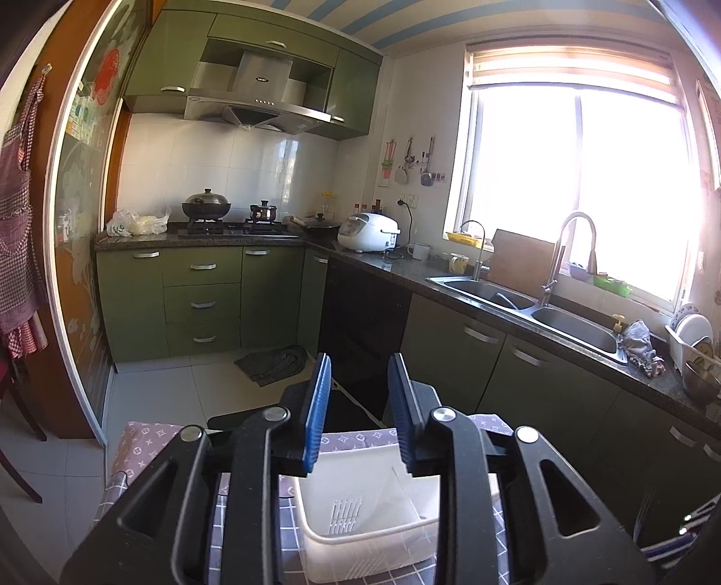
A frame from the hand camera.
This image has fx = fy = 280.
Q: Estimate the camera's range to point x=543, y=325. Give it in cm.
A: Approx. 69.6 cm.
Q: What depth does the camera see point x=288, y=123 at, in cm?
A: Approx. 163.2 cm.
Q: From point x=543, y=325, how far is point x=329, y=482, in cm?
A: Approx. 79.2 cm.
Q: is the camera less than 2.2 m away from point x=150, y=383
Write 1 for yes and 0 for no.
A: 1
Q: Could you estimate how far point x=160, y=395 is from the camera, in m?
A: Approx. 1.154 m.
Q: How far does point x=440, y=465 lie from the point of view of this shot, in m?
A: Approx. 0.062 m.
